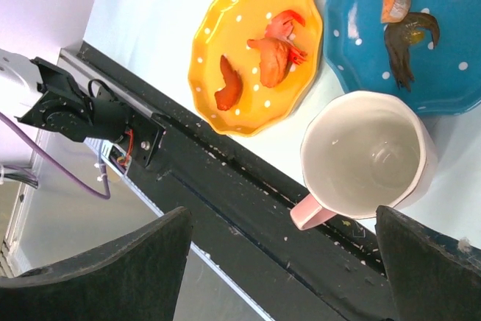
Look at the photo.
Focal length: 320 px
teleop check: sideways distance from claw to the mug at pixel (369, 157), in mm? About 79 millimetres to the right.
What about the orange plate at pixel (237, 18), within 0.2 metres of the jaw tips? No
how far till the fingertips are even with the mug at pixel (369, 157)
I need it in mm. Approximately 118 millimetres.
